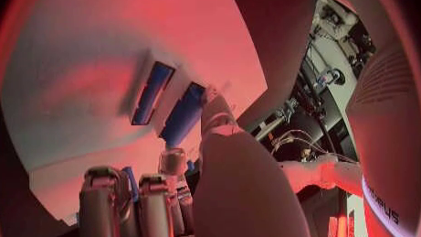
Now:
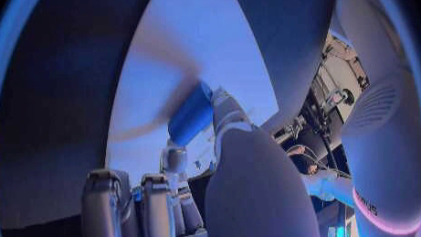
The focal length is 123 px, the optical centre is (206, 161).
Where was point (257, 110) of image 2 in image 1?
[236, 87]
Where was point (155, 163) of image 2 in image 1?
hidden
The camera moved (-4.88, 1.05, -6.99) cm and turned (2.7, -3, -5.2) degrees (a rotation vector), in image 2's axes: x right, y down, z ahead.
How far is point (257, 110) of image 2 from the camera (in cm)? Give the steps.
Same point in image 1: (236, 87)
Lens distortion: too large to triangulate
Estimated depth ≈ 24.9 cm
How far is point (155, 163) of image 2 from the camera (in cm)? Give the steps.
Same point in image 1: hidden, so can't triangulate
Estimated depth ≈ 22.3 cm
